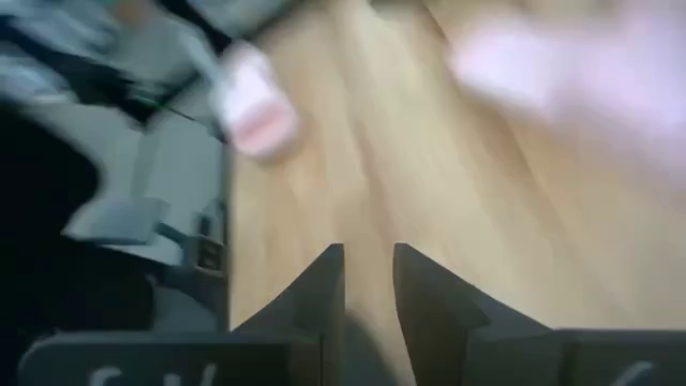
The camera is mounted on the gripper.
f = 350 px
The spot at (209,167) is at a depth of 53.7 cm.
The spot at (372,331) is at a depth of 28.8 cm.
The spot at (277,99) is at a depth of 43.5 cm.
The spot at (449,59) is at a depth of 37.1 cm.
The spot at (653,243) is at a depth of 21.6 cm.
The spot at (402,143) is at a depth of 35.6 cm.
